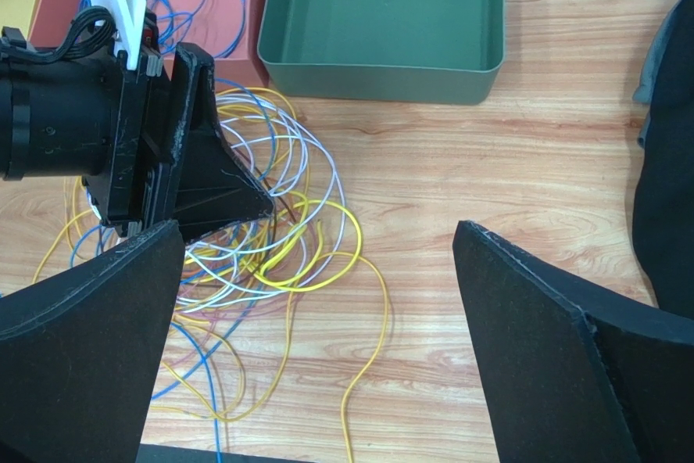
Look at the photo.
Q1. Tell me the sideways distance I'd have to cover to line up with the green tray at pixel column 382, row 30. Use cm. A rough figure will do.
A1. 6 right

Q2. How far ahead, along the approach direction, is the green tray at pixel column 382, row 30 from the gripper fingers in cm? A rough figure will do. Leave out the unit.
A2. 30

